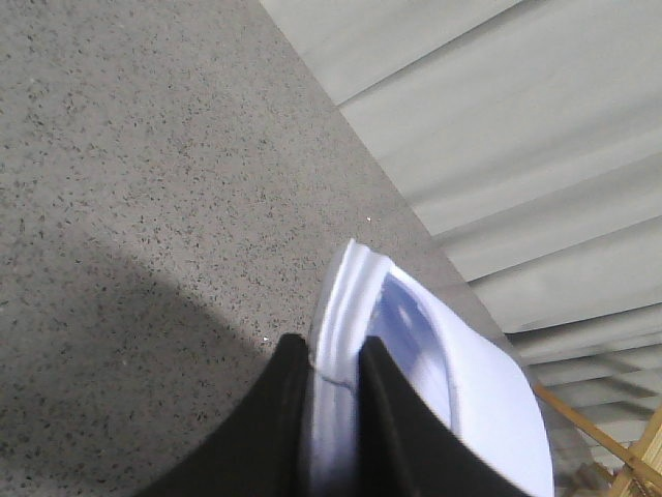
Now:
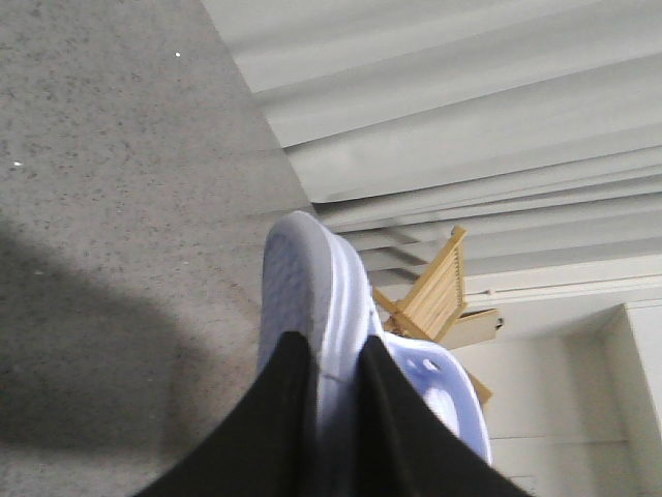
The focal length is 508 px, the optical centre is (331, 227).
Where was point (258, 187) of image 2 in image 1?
hidden
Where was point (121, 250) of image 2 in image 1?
hidden
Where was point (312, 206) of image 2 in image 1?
[506, 337]
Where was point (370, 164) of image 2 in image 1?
[565, 288]
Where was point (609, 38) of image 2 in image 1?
out of view
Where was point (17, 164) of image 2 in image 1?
[260, 339]
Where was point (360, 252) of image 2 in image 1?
[569, 384]
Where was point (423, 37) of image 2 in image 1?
[604, 160]
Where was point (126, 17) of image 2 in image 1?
[328, 199]
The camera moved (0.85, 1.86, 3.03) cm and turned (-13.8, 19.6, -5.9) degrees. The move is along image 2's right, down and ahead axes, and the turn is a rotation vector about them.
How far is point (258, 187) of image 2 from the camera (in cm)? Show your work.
Match in image 1: hidden, so can't triangulate
Depth by eye ≈ 67.1 cm
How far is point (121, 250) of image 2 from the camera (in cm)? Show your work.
Match in image 1: hidden, so can't triangulate
Depth by eye ≈ 36.8 cm
